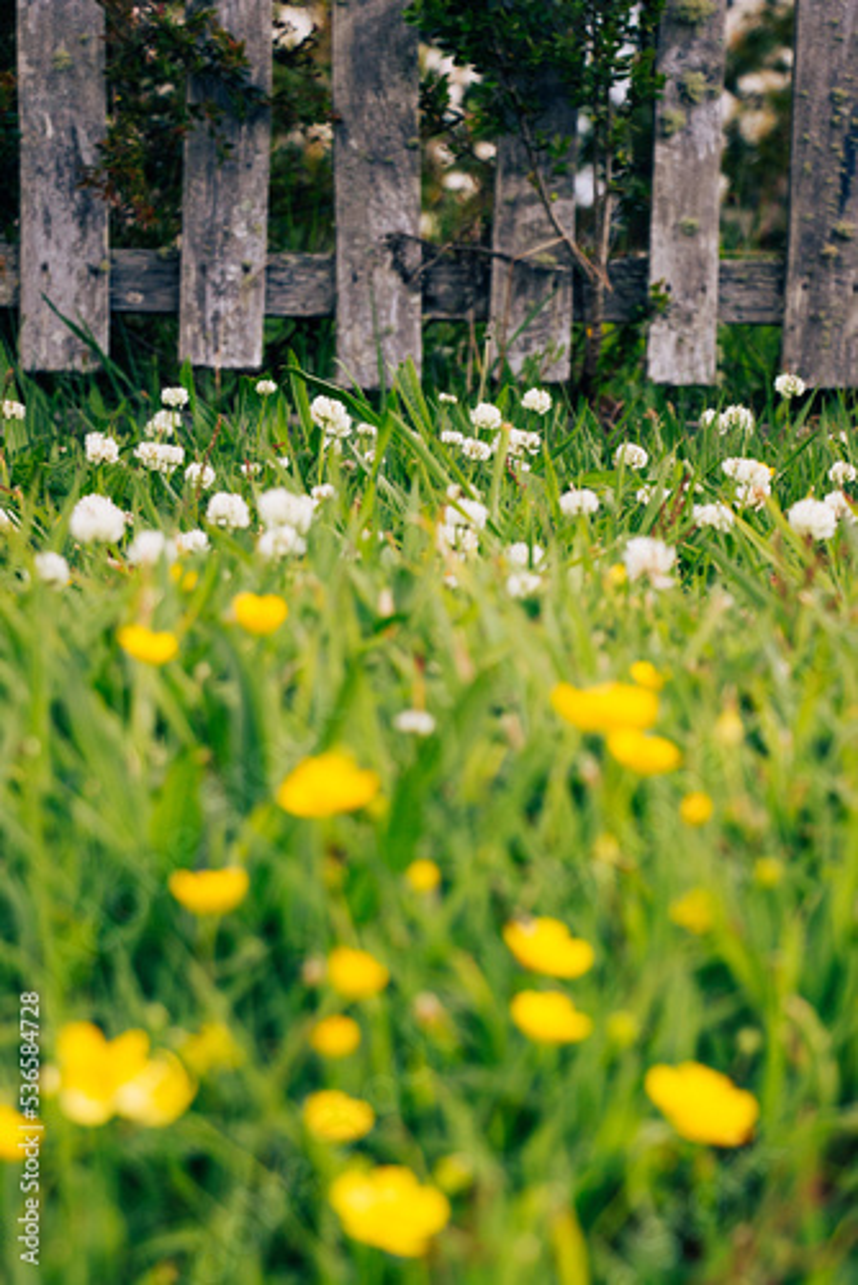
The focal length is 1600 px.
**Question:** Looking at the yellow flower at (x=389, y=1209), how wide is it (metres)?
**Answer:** 0.024 m, roughly.

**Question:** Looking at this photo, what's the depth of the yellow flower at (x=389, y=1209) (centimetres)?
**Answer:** Its depth is about 32.9 cm.

